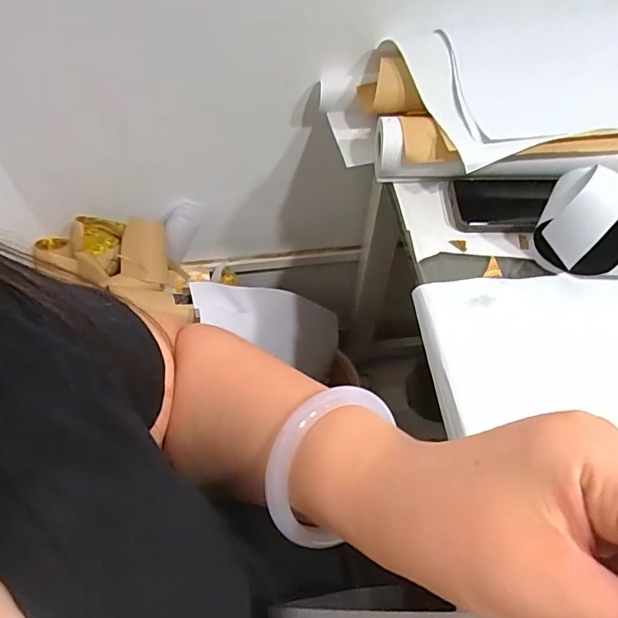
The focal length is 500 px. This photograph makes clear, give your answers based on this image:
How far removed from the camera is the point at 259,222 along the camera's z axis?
90.0 cm

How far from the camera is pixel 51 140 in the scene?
2.073 feet

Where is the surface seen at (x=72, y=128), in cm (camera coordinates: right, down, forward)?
(-29.6, -22.5, 61.2)

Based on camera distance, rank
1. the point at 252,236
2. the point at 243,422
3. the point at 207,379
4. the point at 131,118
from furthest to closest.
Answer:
1. the point at 252,236
2. the point at 131,118
3. the point at 207,379
4. the point at 243,422

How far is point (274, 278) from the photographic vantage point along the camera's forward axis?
3.328 ft

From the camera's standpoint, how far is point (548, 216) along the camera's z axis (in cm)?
51.4

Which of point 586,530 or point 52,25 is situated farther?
point 52,25

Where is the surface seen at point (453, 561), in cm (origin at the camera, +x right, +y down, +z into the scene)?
(4.8, 8.4, 16.6)

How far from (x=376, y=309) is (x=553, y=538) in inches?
36.76

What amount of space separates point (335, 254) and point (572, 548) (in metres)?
0.848

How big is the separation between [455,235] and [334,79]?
27.9 cm

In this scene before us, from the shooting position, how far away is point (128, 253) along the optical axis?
2.849 ft

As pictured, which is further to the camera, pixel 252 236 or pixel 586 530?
pixel 252 236

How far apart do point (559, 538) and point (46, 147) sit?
0.707 meters

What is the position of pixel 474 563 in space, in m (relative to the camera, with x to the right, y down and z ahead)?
(0.053, 0.082, 0.161)

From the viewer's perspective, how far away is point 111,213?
0.809 m

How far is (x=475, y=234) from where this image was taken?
57.0 cm

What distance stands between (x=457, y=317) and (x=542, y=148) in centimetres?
21.9

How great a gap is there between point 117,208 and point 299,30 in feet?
1.302

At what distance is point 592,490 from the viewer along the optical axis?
151 mm

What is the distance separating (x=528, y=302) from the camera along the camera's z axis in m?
0.523

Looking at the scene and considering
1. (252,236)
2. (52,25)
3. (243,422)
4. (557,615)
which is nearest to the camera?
(557,615)

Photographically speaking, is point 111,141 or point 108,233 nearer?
point 111,141
